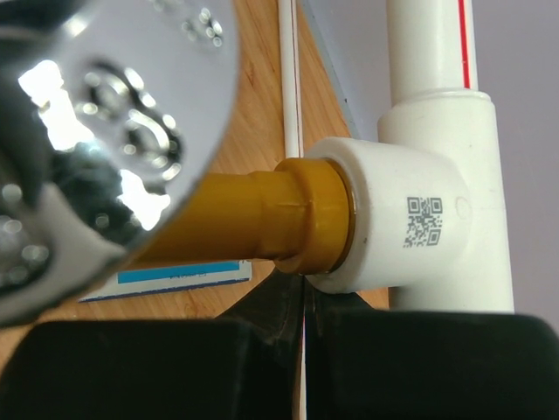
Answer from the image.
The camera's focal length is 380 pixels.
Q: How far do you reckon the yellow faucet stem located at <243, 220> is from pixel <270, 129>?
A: 45.8 centimetres.
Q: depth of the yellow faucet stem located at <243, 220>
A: 8.3 centimetres.
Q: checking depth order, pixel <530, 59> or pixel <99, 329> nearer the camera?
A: Pixel <99, 329>.
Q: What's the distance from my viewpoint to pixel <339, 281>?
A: 8.9 centimetres.
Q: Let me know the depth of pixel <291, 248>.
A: 8.7 centimetres.
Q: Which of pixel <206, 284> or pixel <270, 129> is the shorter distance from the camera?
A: Pixel <206, 284>.
